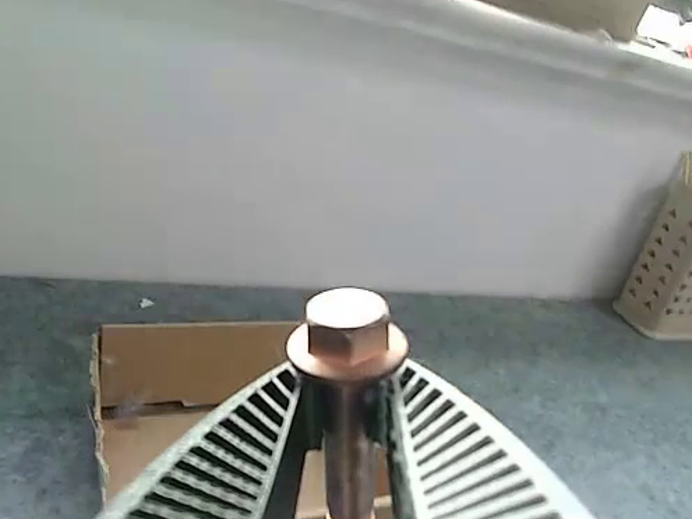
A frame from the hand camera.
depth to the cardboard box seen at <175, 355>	39cm.
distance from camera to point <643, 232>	66cm.
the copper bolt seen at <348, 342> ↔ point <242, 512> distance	4cm.
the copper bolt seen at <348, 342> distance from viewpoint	11cm.
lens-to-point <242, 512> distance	9cm.
